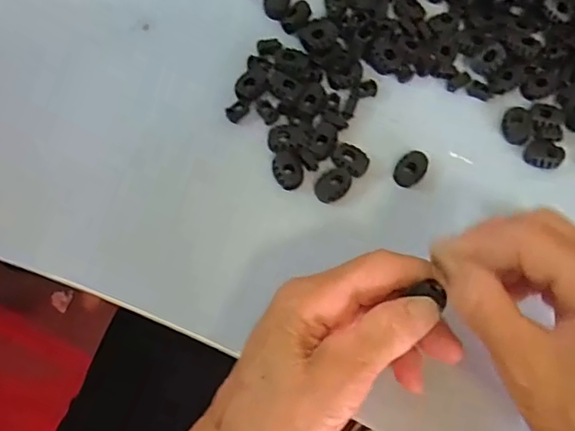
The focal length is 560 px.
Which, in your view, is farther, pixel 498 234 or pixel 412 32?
pixel 412 32

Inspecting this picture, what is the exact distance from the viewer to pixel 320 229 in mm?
317

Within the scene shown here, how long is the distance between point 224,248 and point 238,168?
5.0 centimetres

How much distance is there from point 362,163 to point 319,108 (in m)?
0.043

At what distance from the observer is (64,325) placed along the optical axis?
100.4 centimetres

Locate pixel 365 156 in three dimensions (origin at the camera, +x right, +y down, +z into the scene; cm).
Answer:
(4.5, -3.4, 32.6)

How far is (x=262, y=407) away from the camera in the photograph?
225 mm

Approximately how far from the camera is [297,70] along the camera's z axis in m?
0.340

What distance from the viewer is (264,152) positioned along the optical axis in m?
0.329

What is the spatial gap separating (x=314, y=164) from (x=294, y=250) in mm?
52

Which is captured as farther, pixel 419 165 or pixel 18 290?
pixel 18 290

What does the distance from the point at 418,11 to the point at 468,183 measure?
0.119 meters

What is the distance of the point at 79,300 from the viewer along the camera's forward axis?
3.318 feet

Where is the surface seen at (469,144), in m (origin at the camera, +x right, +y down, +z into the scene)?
(0.110, -0.043, 0.338)

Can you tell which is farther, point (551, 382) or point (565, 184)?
point (565, 184)

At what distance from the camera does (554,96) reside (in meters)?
0.348

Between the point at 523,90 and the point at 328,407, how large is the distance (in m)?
0.239

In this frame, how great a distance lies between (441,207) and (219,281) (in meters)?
0.134

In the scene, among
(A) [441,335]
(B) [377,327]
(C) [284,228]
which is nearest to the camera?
(B) [377,327]

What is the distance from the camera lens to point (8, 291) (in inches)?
40.48

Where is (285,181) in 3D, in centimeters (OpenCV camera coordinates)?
(-0.1, -1.9, 31.9)

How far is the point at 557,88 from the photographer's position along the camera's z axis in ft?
1.144

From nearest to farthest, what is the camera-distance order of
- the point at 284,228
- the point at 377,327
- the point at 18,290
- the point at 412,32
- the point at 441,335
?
1. the point at 377,327
2. the point at 441,335
3. the point at 284,228
4. the point at 412,32
5. the point at 18,290
